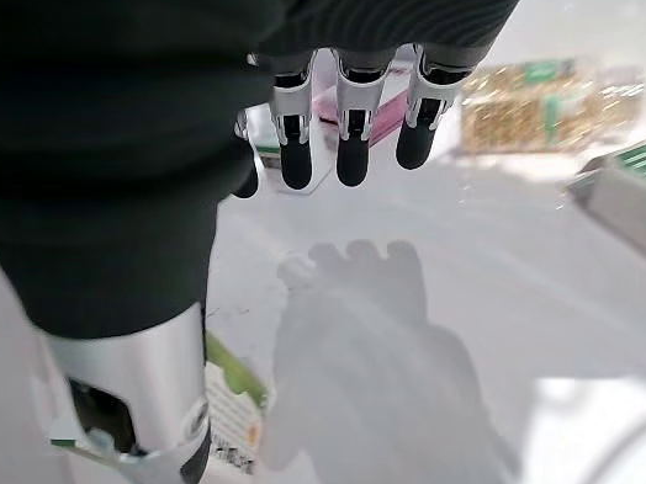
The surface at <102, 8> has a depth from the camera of four centimetres.
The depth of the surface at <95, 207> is five centimetres.
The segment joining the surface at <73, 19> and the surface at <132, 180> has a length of two centimetres.
